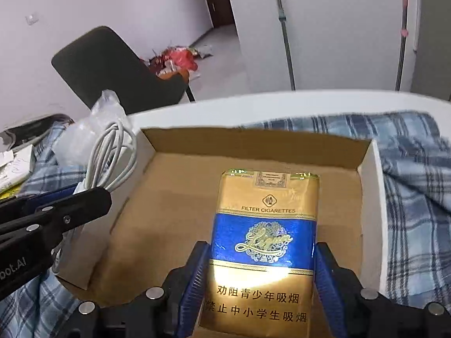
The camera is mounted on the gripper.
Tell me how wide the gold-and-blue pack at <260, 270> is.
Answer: Approx. 4.8 centimetres.
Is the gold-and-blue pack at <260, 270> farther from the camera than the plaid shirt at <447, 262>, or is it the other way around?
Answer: The plaid shirt.
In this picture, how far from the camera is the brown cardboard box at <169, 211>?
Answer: Approx. 21.5 centimetres.
